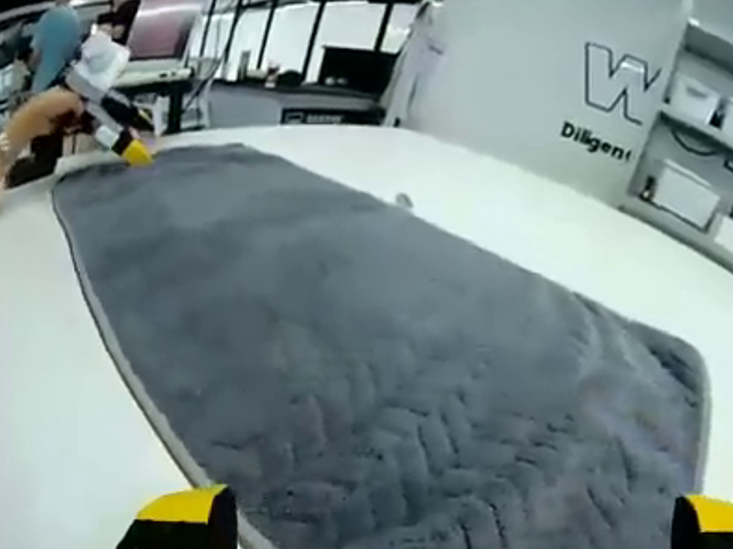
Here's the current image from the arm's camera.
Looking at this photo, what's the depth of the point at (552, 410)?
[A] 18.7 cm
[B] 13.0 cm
[A] 18.7 cm
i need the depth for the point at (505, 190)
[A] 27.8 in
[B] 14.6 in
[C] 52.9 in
[A] 27.8 in
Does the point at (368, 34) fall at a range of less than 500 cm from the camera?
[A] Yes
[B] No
[A] Yes
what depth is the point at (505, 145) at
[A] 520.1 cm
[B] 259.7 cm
[B] 259.7 cm
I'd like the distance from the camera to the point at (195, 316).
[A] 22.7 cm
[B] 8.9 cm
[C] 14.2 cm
[A] 22.7 cm
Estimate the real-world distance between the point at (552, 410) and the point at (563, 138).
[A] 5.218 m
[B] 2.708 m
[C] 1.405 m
[B] 2.708 m
